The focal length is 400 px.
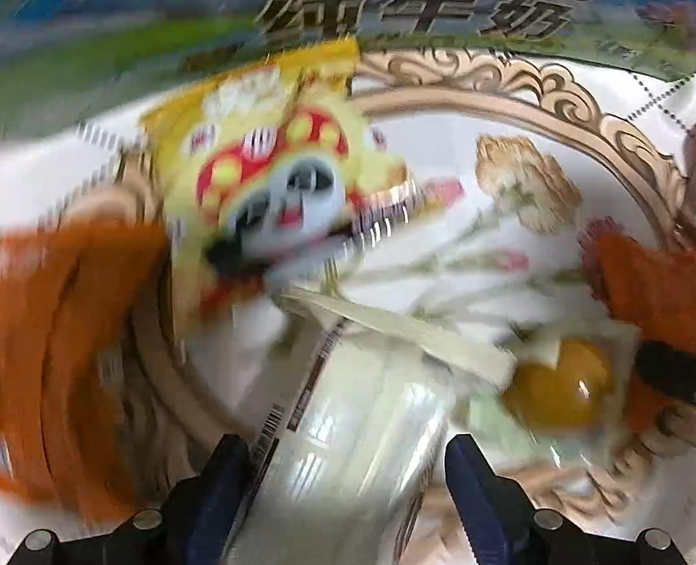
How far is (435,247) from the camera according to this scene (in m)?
0.152

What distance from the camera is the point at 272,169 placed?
14.4 cm

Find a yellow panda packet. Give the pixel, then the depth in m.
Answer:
(276,180), 0.144 m

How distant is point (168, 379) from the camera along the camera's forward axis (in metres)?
0.138

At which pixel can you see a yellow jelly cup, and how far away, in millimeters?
(563, 381), 122 millimeters

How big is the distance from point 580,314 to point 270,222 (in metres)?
0.134

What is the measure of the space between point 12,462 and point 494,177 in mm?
223

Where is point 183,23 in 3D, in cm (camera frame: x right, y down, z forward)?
(-5.8, -9.8, 11.6)

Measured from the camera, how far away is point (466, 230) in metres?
0.154

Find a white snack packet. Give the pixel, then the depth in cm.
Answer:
(342, 478), 9.2 cm

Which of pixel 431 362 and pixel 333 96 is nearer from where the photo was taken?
pixel 431 362

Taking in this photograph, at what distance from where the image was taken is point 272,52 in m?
0.152

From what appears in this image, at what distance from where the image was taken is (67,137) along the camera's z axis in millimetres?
151

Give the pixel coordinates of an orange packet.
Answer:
[62,355]

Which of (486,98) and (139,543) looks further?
(486,98)

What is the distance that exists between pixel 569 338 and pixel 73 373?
17.6 centimetres

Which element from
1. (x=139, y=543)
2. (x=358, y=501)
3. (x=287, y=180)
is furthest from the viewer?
(x=287, y=180)

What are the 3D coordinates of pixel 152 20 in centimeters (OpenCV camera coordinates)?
(-6.7, -9.7, 10.8)

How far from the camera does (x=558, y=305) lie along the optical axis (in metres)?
0.154

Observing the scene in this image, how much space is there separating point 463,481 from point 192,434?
0.101 metres

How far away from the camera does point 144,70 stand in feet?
0.451
